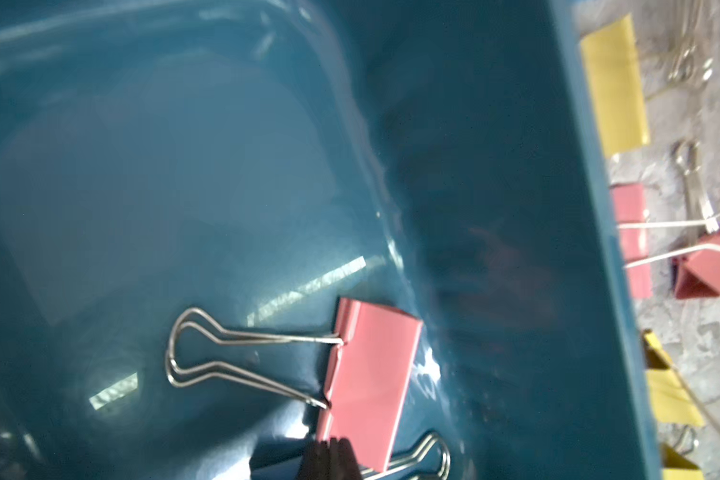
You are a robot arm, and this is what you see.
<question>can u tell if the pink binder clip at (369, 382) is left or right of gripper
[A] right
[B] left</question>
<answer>[A] right</answer>
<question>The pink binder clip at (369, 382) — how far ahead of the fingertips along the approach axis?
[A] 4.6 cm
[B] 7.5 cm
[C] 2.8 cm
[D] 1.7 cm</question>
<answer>[D] 1.7 cm</answer>
